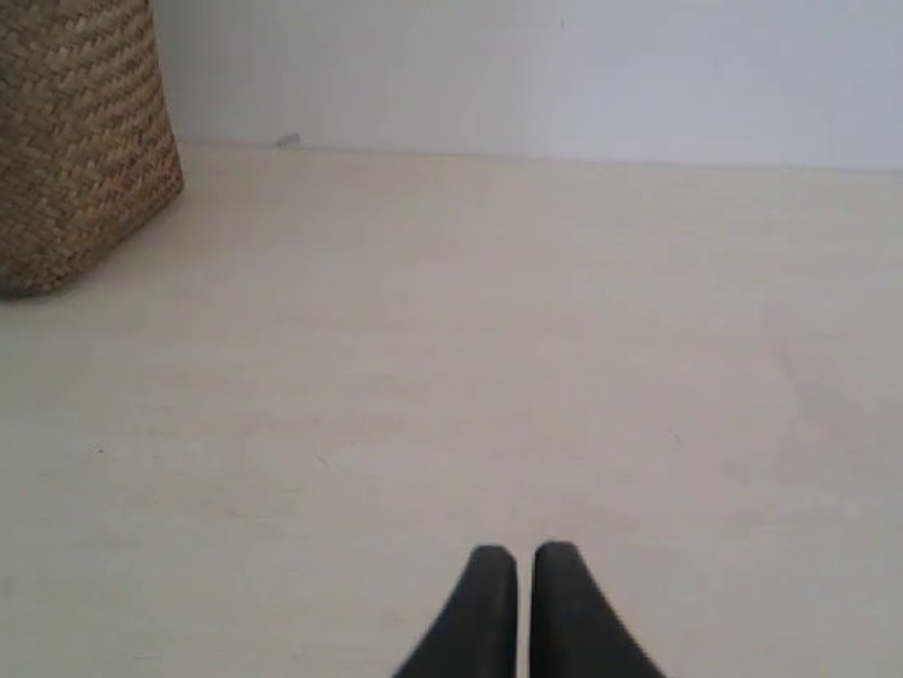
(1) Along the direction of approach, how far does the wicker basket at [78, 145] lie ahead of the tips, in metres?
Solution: 0.371 metres
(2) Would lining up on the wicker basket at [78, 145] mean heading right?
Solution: no
